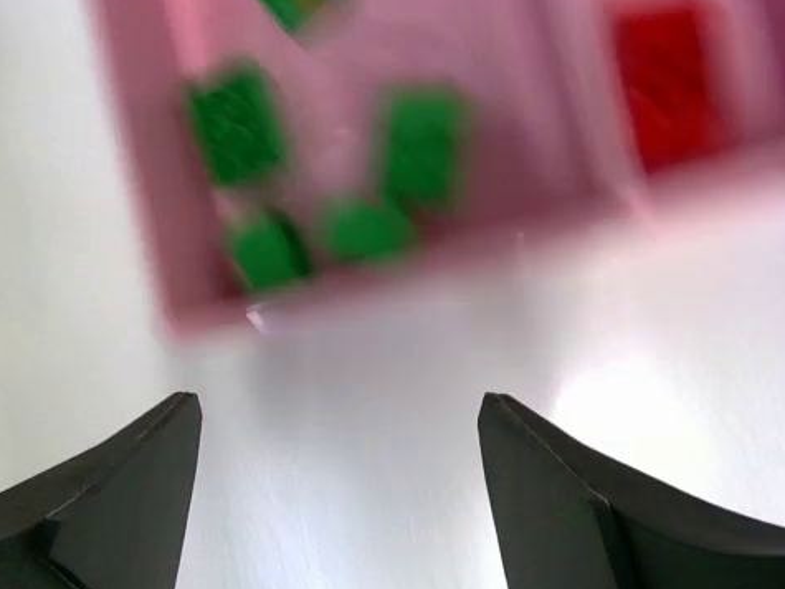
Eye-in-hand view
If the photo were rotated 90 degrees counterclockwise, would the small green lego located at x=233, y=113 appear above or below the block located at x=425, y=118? below
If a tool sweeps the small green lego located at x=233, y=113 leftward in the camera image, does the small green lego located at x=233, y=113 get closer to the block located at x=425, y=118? no
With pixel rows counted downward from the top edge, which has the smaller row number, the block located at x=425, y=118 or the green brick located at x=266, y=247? the block
